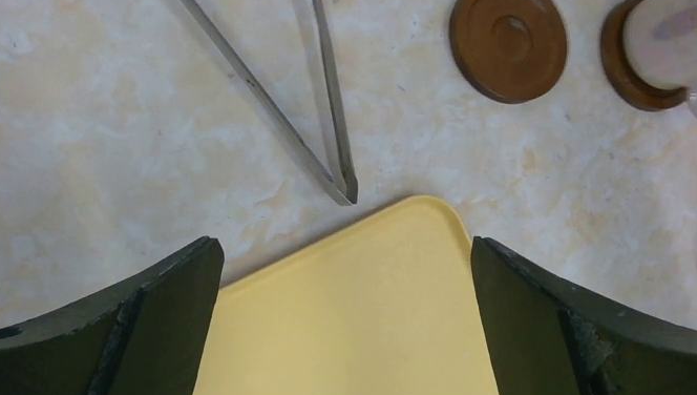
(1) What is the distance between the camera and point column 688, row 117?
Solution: approximately 0.437 m
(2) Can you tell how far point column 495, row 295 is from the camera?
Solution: approximately 0.127 m
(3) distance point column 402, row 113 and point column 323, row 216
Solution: approximately 0.102 m
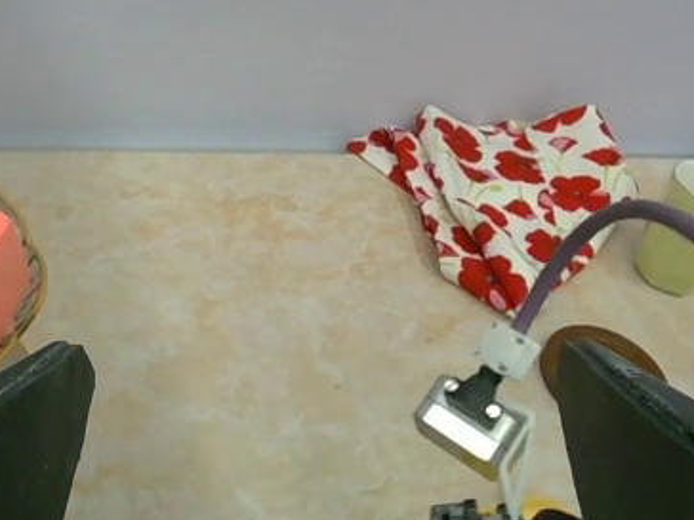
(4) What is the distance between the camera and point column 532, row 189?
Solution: approximately 0.862 m
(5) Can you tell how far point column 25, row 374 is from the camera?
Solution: approximately 0.119 m
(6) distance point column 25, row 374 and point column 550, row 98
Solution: approximately 0.890 m
